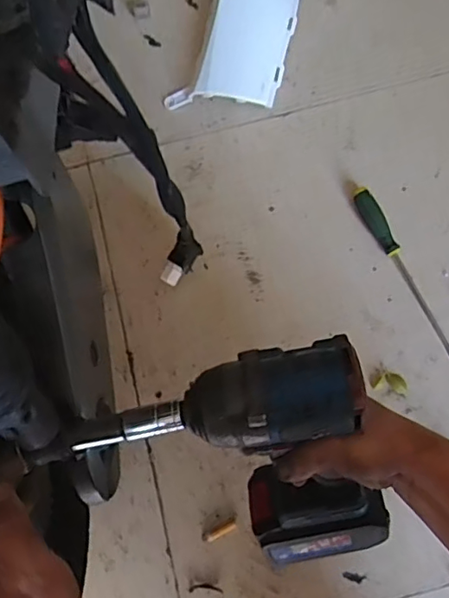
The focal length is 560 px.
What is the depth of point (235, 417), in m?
0.398
